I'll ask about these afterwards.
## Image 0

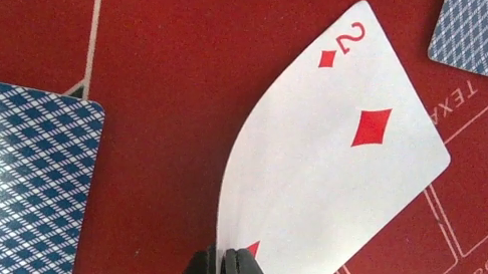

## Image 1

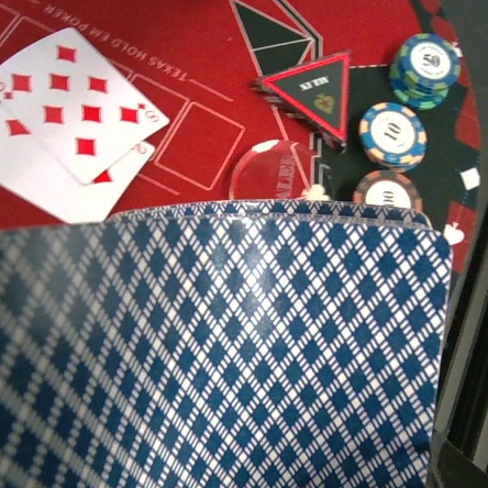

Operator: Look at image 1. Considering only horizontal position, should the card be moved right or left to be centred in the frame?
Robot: right
